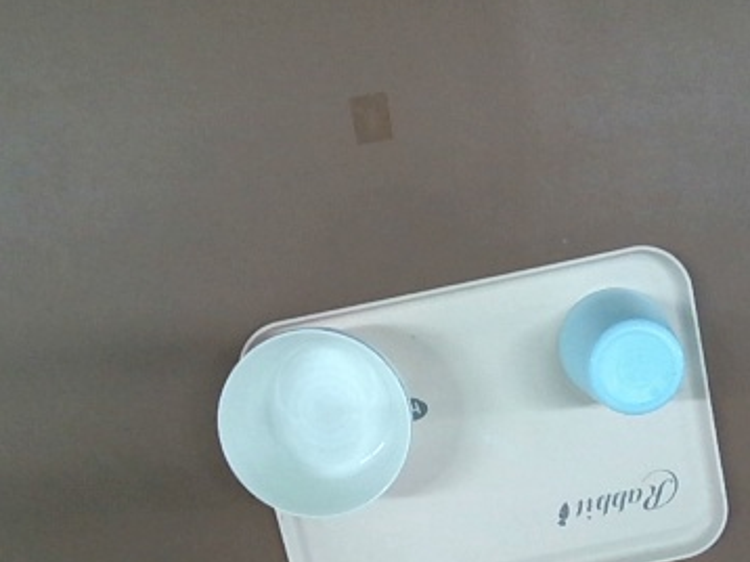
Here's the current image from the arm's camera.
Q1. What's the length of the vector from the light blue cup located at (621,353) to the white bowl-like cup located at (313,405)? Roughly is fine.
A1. 21 cm

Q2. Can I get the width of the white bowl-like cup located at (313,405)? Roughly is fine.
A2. 12 cm

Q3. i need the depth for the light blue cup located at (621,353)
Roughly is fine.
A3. 46 cm

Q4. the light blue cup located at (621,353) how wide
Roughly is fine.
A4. 6 cm

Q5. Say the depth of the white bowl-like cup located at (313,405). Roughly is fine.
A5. 54 cm

